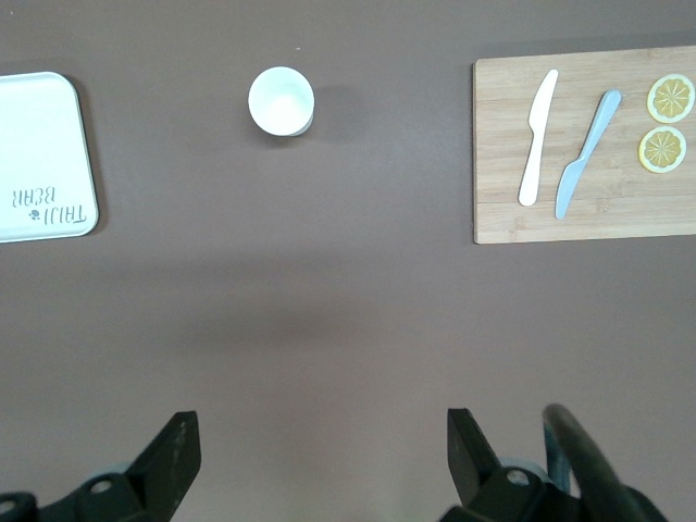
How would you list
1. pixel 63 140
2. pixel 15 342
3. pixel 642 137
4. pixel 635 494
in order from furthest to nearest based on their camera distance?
pixel 15 342 → pixel 63 140 → pixel 642 137 → pixel 635 494

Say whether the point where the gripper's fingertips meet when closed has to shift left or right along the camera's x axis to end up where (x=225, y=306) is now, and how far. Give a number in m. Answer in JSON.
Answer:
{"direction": "left", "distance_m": 0.171}

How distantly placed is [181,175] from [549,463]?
1.896ft

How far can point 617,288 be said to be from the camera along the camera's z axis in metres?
0.59

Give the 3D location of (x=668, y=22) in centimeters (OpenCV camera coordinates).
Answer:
(40.4, -30.6, 53.2)

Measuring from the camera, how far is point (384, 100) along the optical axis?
560 millimetres

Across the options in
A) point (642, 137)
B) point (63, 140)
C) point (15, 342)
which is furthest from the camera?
point (15, 342)

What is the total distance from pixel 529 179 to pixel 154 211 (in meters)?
0.52

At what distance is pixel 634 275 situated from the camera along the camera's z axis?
1.914 ft

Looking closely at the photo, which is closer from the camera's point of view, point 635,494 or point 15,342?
point 635,494

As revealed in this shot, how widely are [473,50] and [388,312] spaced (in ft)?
1.21

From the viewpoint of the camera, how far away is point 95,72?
56.6 centimetres

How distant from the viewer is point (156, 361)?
62.8 cm

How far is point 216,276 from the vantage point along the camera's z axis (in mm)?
605

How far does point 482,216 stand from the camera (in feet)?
1.86

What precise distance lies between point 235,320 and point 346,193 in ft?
0.80

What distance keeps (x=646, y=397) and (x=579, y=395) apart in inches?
3.85

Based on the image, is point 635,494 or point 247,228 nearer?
point 635,494

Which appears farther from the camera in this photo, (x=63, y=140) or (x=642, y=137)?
(x=63, y=140)

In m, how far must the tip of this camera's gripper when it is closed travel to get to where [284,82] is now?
0.45

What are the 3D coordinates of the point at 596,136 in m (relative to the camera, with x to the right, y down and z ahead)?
(0.319, -0.164, 0.541)

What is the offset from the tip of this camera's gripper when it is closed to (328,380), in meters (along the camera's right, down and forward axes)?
(-0.021, 0.114, 0.459)

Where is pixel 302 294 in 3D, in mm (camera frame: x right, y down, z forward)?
(-68, 45, 604)

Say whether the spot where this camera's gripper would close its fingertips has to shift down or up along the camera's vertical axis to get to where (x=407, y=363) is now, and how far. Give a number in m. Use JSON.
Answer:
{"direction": "down", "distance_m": 0.088}

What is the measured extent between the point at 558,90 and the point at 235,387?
60.8cm

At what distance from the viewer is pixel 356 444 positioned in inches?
25.09

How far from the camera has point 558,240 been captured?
22.68 inches
